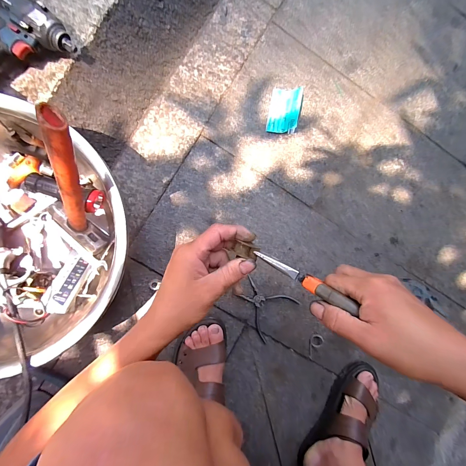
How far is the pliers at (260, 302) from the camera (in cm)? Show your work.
Opposite edges: (248, 276), (265, 343)
True span parallel to the image plane ≈ 15.6 cm
Span in the image = √((265 − 248)² + (343 − 276)²) = 69 px
Focal length ≈ 260 px
Depth = focal length × true span / span in the image = 260 × 15.6 / 69 = 58.8 cm
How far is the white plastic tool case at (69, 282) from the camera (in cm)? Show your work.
Opposite edges: (83, 259), (49, 313)
True span parallel to the image plane ≈ 11.9 cm
Span in the image = √((83 − 49)² + (313 − 259)²) = 64 px
Depth = focal length × true span / span in the image = 260 × 11.9 / 64 = 48.3 cm
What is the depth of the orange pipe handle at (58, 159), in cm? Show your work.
Opposite edges: (47, 103), (83, 231)
True span parallel to the image plane ≈ 18.8 cm
Span in the image = √((83 − 47)² + (231 − 103)²) = 133 px
Depth = focal length × true span / span in the image = 260 × 18.8 / 133 = 36.8 cm
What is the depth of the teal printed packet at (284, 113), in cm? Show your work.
Opposite edges: (288, 89), (280, 134)
True span parallel to the image plane ≈ 9.9 cm
Span in the image = √((288 − 280)² + (134 − 89)²) = 46 px
Depth = focal length × true span / span in the image = 260 × 9.9 / 46 = 56.0 cm
